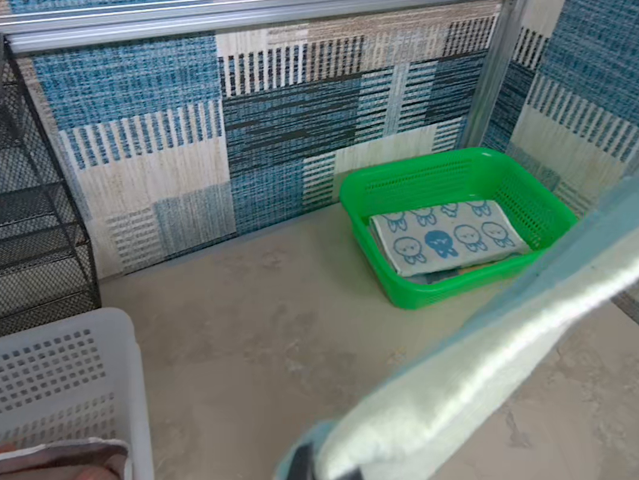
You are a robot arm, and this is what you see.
Would you say the surface at <319, 176> sits under 150 centimeters away from the camera? Write 1 for yes and 0 for no. 1
depth check: the surface at <82, 94> vs the surface at <364, 256>, which is farther surface at <364, 256>
Which object, the surface at <626, 132> or the surface at <473, 473>, has more distance to the camera? surface at <626, 132>
Is the distance from the camera to the surface at <6, 166> greater than the distance to the surface at <585, 27>? Write 1 for yes and 0 for no. 0
